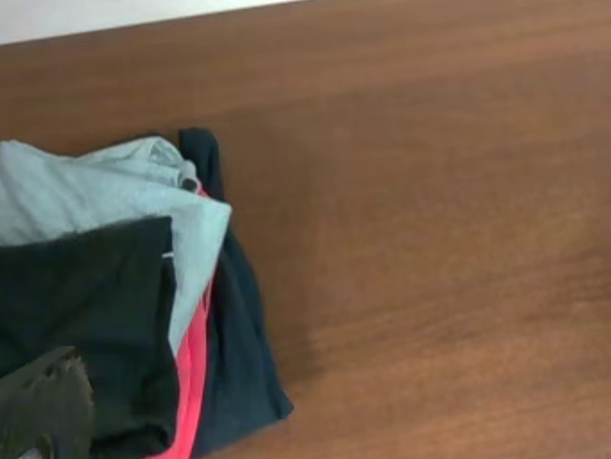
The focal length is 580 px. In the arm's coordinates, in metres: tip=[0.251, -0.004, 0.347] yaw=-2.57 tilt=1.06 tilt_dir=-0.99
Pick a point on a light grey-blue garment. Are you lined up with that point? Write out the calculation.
Light grey-blue garment: at (70, 196)
Where the gripper would land if lowered vertically: below the image
Gap right in the image ≈ -0.202 m
Gap up in the image ≈ 0.173 m
Image right, in the arm's axes = (cos(yaw), sin(yaw)) = (cos(-2.57), sin(-2.57)) = (-0.841, -0.541)
Image up, in the arm's axes = (-sin(yaw), cos(yaw)) = (0.541, -0.841)
Move = gap right · image right + gap up · image up = -0.202 · (-0.841, -0.541) + 0.173 · (0.541, -0.841) = (0.263, -0.036) m
New position = tip + move = (0.251, -0.004) + (0.263, -0.036) = (0.514, -0.040) m
Length of the move = √(0.263² + (-0.036)²) = 0.265 m
Lined up (within 0.02 m)? 0.265 ≥ 0.02, so no
